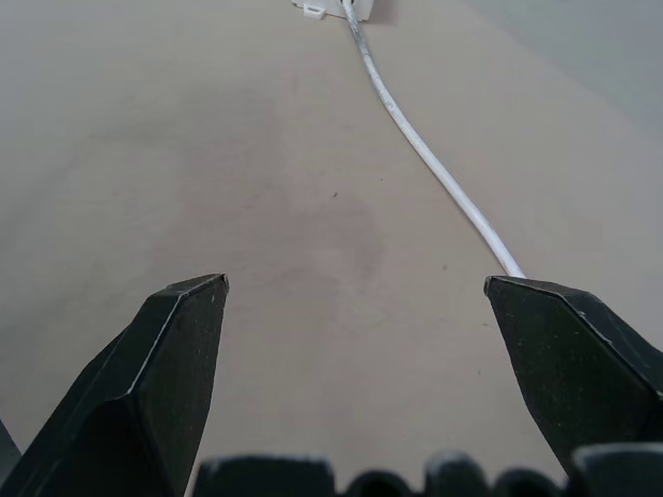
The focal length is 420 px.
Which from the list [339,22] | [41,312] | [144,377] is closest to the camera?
[144,377]

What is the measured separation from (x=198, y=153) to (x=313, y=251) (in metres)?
0.09

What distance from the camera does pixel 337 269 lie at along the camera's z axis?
8.81 inches

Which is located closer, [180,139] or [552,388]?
[552,388]

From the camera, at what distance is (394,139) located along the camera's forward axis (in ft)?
0.92

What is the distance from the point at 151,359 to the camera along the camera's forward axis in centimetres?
6.3

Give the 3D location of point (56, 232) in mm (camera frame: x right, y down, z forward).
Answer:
(-136, -8, 204)

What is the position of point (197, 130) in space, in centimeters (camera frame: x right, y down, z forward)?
(-8.1, -7.1, 25.2)

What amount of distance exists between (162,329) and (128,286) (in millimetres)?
146

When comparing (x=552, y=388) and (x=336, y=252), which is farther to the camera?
(x=336, y=252)

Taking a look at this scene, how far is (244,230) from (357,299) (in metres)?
0.07

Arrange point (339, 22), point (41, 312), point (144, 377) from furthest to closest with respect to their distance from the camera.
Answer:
point (339, 22) > point (41, 312) > point (144, 377)

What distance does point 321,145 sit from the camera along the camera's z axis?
26.4cm

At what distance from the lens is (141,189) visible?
22.5 cm

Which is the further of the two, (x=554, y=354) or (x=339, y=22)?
(x=339, y=22)

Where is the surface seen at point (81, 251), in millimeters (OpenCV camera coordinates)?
(-122, 2, 202)

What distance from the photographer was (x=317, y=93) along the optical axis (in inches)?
11.22

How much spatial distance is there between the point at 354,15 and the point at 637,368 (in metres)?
0.32

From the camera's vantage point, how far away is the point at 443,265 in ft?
0.78

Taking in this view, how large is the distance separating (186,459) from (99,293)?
0.484 feet

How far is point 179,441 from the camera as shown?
0.229 ft

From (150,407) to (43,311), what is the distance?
0.526 feet

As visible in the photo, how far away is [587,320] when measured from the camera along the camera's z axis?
2.79 inches
